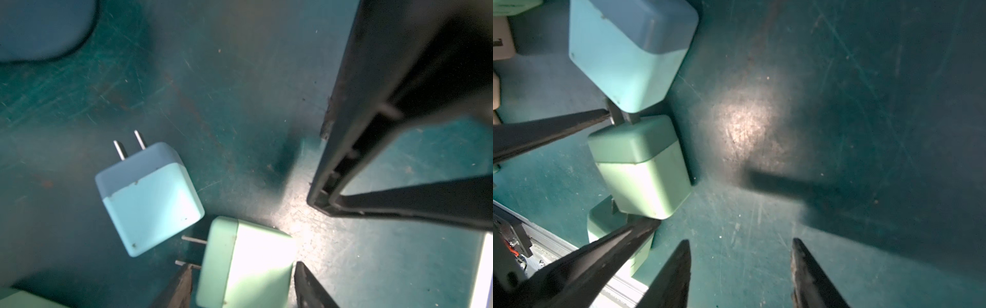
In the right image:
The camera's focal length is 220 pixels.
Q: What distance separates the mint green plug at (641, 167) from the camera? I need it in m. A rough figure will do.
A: 0.10
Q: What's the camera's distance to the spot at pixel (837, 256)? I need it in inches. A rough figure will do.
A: 4
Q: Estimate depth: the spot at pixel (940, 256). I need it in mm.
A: 91
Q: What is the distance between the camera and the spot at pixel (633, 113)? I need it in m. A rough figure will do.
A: 0.10
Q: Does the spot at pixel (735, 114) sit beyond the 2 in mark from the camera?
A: Yes
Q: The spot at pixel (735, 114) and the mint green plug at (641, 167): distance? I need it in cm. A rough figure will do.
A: 5
